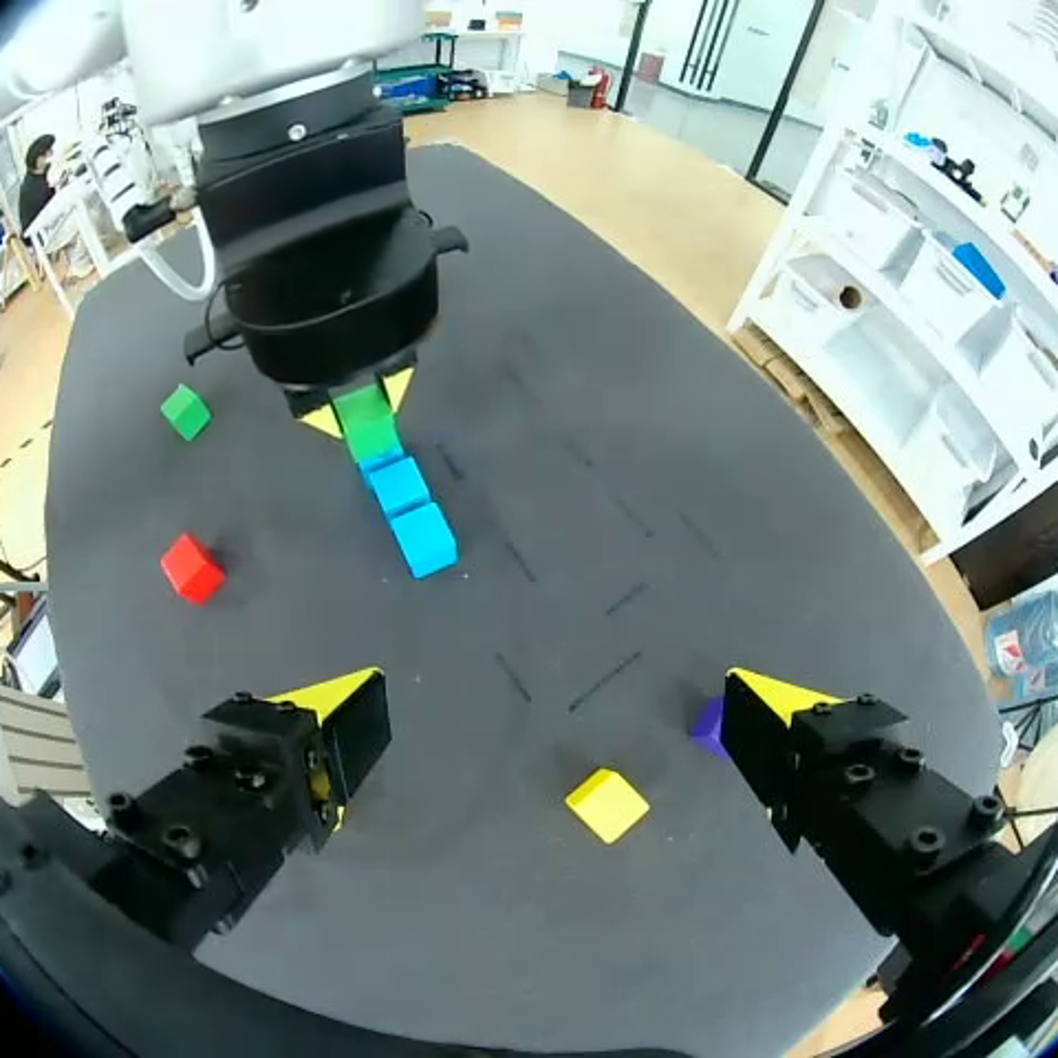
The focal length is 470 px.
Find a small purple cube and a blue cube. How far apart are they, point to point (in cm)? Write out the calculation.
Small purple cube: pixel (706, 728), depth ~ 24.7 cm
Blue cube: pixel (422, 530), depth ~ 25.7 cm
Offset across the image ~ 20.2 cm
Depth offset = 25.7 - 24.7 = 1.0 cm
Total distance = sqrt(offset across the image**2 + depth offset**2) = sqrt(20.2**2 + 1.0**2) = 20.2 cm
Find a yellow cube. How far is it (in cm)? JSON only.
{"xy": [605, 803], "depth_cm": 20.3}
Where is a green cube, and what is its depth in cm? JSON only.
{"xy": [188, 413], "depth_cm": 26.8}
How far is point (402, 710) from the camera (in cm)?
23.6
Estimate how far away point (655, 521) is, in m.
0.318
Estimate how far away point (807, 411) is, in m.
1.447
